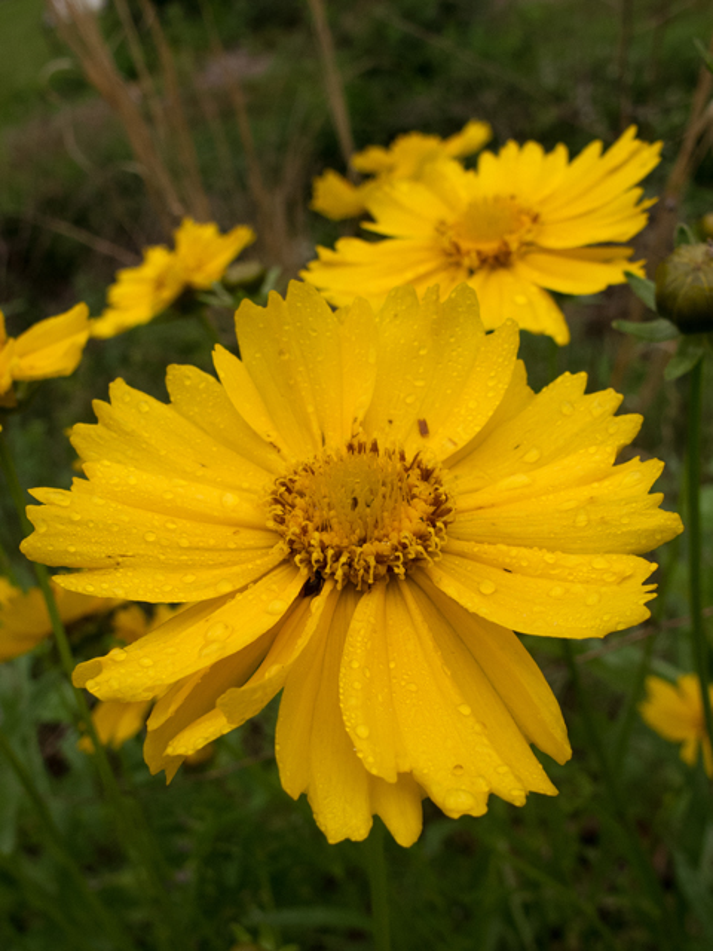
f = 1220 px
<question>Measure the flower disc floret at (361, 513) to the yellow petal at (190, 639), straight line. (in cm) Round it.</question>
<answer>2 centimetres</answer>
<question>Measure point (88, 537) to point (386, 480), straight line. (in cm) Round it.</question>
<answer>3 centimetres</answer>
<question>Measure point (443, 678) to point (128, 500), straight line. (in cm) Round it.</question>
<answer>3 centimetres</answer>
